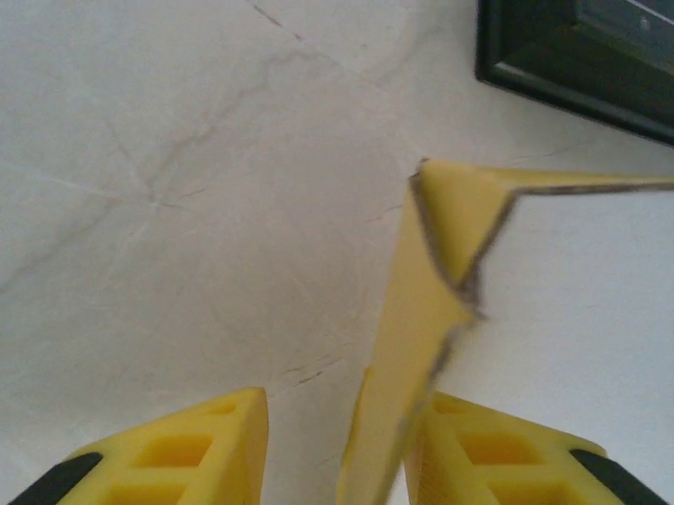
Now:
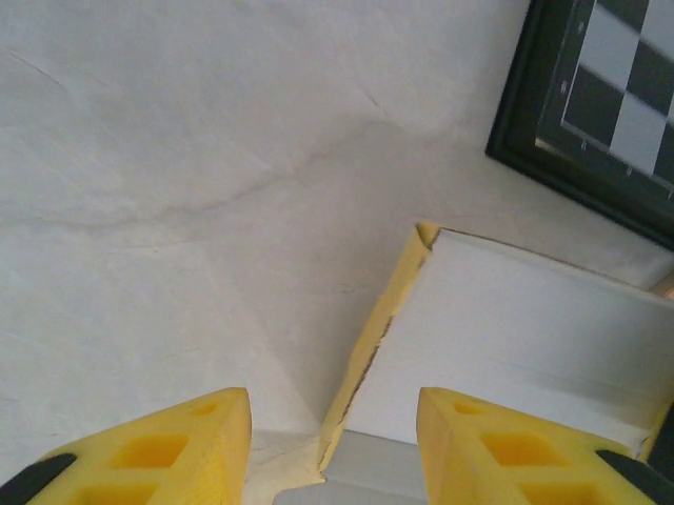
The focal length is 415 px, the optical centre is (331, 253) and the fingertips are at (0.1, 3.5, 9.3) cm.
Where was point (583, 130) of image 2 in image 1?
[643, 5]
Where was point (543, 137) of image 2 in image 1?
[586, 11]
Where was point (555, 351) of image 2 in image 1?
out of view
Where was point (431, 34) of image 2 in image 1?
out of view
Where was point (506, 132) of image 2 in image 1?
[501, 32]
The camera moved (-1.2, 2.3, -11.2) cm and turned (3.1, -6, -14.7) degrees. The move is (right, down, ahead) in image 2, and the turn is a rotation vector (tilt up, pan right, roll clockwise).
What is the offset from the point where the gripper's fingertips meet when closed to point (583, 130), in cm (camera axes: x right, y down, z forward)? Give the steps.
Match in image 1: (643, 5)
Lens distortion: small
Corrected for the turn = (643, 5) rotated by (-3.1, 6, 14.7) degrees = (763, 110)
Disparity in x = 763 - 583 = 180 px
Pixels from centre = 763 - 331 = 432 px
Depth = (focal length * move right - pixels from centre * move ahead) / disparity = (415 * (-1.2) - 432 * (-11.2)) / 180 = (-498 - (-4838.4)) / 180 = 4340.4 / 180 = 24.1 cm
Right of the camera ~ 14.9 cm
Down from the camera ~ -7.2 cm
From the fingertips = (right, down, depth) - fingertips = (14.9, -7.2, 24.1) - (0.1, 3.5, 9.3) = (14.8, -10.7, 14.8) cm
Would the fingertips close on that exact spot? no
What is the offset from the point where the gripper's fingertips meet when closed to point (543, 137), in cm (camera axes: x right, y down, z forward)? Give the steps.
Match in image 1: (586, 11)
Lens distortion: small
Corrected for the turn = (586, 11) rotated by (-3.1, 6, 14.7) degrees = (697, 103)
Disparity in x = 697 - 543 = 154 px
Pixels from centre = 697 - 331 = 366 px
Depth = (focal length * move right - pixels from centre * move ahead) / disparity = (415 * (-1.2) - 366 * (-11.2)) / 154 = (-498 - (-4099.2)) / 154 = 3601.2 / 154 = 23.4 cm
Right of the camera ~ 12.1 cm
Down from the camera ~ -6.7 cm
From the fingertips = (right, down, depth) - fingertips = (12.1, -6.7, 23.4) - (0.1, 3.5, 9.3) = (12.0, -10.2, 14.1) cm
Would the fingertips close on that exact spot? no
